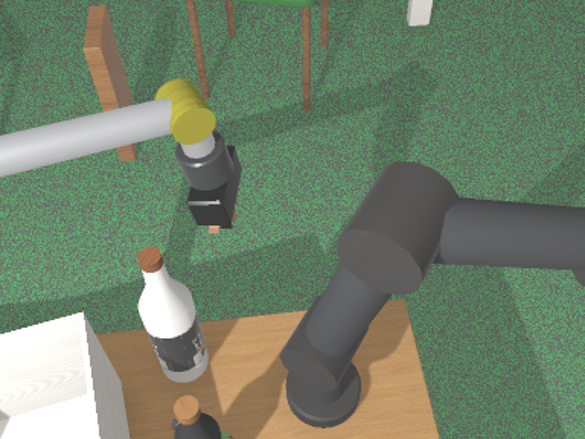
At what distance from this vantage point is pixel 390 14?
2710 millimetres

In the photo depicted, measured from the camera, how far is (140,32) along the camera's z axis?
2.660 meters

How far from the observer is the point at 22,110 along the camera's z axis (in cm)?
238.2

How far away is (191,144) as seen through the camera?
0.889 metres

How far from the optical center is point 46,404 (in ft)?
3.372

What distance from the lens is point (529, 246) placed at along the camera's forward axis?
2.077 feet

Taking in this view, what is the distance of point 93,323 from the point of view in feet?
6.002

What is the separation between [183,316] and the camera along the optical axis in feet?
2.999
